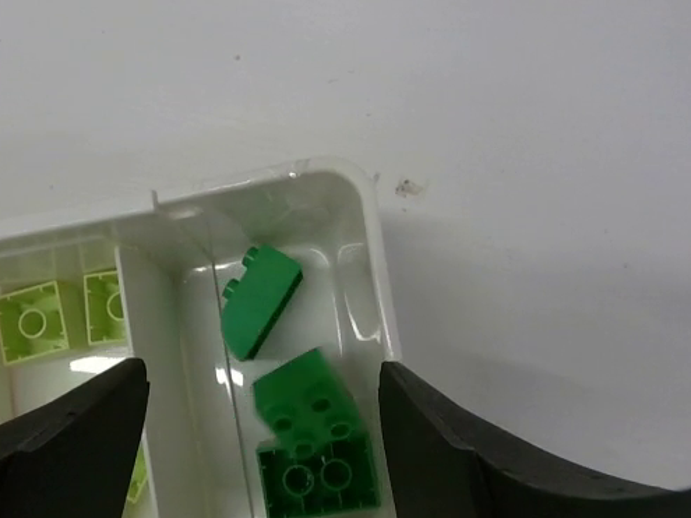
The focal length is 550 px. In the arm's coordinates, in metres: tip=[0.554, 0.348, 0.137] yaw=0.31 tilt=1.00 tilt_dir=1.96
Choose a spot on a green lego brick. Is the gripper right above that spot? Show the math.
Green lego brick: pixel (258, 296)
Spot straight below the gripper: (290, 372)
Offset right in the picture ≈ -0.014 m
Offset up in the picture ≈ 0.032 m
Picture right, in the arm's axes = (cos(yaw), sin(yaw)) = (cos(0.31), sin(0.31)) = (0.952, 0.305)
Picture up, in the arm's axes = (-sin(yaw), cos(yaw)) = (-0.305, 0.952)
Move = offset right × picture right + offset up × picture up = -0.014 × (0.952, 0.305) + 0.032 × (-0.305, 0.952) = (-0.023, 0.026) m
Target = tip + move = (0.554, 0.348) + (-0.023, 0.026) = (0.531, 0.374) m
Length of the move = √((-0.023)² + 0.026²) = 0.035 m
Lined up (within 0.02 m)? 0.035 ≥ 0.02, so no
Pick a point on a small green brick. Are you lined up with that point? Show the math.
Small green brick: pixel (38, 317)
Spot straight below the gripper: (290, 372)
Offset right in the picture ≈ -0.118 m
Offset up in the picture ≈ 0.024 m
Picture right, in the arm's axes = (cos(yaw), sin(yaw)) = (cos(0.31), sin(0.31)) = (0.952, 0.305)
Picture up, in the arm's axes = (-sin(yaw), cos(yaw)) = (-0.305, 0.952)
Move = offset right × picture right + offset up × picture up = -0.118 × (0.952, 0.305) + 0.024 × (-0.305, 0.952) = (-0.120, -0.013) m
Target = tip + move = (0.554, 0.348) + (-0.120, -0.013) = (0.434, 0.335) m
Length of the move = √((-0.120)² + (-0.013)²) = 0.121 m
Lined up (within 0.02 m)? 0.121 ≥ 0.02, so no
